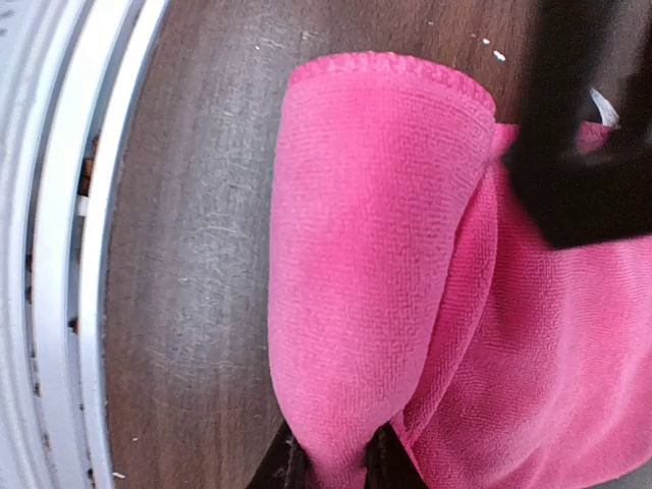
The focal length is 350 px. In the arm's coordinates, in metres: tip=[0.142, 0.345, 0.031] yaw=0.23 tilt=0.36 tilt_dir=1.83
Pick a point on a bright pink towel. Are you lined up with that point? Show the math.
Bright pink towel: at (426, 313)
Where the gripper would land: (336, 427)
Offset right in the image ≈ 0.021 m
Offset up in the image ≈ 0.038 m
Image right, in the arm's axes = (cos(yaw), sin(yaw)) = (cos(0.23), sin(0.23)) = (0.974, 0.228)
Image up, in the arm's axes = (-sin(yaw), cos(yaw)) = (-0.228, 0.974)
Move = offset right × image right + offset up × image up = 0.021 × (0.974, 0.228) + 0.038 × (-0.228, 0.974) = (0.012, 0.042) m
Target = tip + move = (0.142, 0.345) + (0.012, 0.042) = (0.154, 0.387) m
Distance to move = √(0.012² + 0.042²) = 0.044 m
Lined up (within 0.02 m)? 0.044 ≥ 0.02, so no
